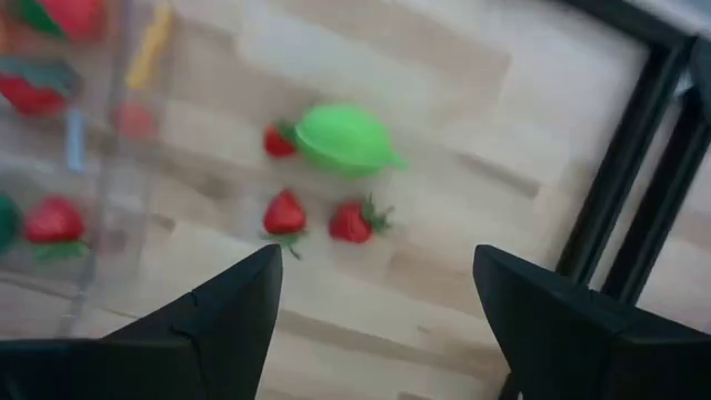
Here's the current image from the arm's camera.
| depth at the green fruit | 0.25 metres |
| the green fruit breadth | 0.07 metres |
